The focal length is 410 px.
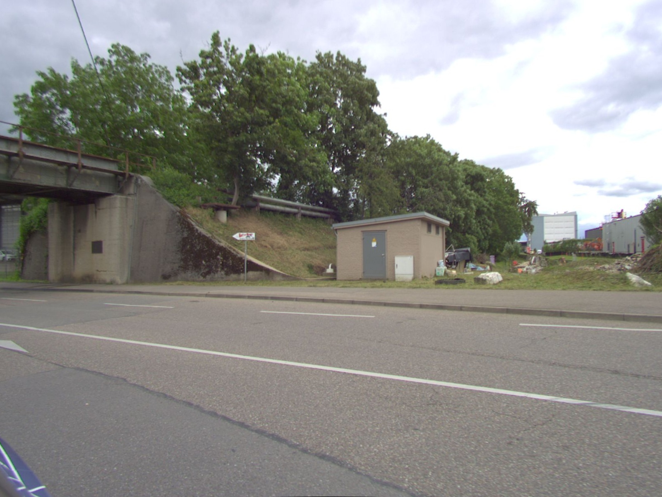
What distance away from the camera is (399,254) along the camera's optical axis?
1937cm

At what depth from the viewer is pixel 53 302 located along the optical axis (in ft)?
52.8

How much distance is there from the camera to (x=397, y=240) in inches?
764

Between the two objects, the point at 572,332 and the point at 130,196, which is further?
the point at 130,196

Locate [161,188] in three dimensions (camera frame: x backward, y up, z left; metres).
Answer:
(-21.60, 3.05, 8.89)

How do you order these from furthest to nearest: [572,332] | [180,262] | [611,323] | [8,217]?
[8,217] > [180,262] > [611,323] > [572,332]

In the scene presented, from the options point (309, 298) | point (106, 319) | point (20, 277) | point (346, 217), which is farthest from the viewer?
point (346, 217)

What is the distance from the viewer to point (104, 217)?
21041 mm

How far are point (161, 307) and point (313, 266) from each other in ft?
38.2

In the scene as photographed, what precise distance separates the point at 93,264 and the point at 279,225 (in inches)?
449

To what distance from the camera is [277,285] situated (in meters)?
19.9

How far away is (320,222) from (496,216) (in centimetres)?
4311

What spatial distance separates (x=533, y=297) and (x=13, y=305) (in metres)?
17.3

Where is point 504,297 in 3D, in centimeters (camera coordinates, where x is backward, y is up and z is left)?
(-1091, -127, -459)

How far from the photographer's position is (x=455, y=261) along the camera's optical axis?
35.4 meters

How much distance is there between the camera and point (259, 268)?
65.1ft

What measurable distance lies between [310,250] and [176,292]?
33.1ft

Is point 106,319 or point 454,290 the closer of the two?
point 106,319

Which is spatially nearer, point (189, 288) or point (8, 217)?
point (189, 288)

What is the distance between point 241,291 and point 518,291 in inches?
395

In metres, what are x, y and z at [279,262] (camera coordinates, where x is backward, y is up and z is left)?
(-21.89, -0.70, 2.75)

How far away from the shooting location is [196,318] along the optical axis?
33.8ft

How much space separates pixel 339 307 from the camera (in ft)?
37.2
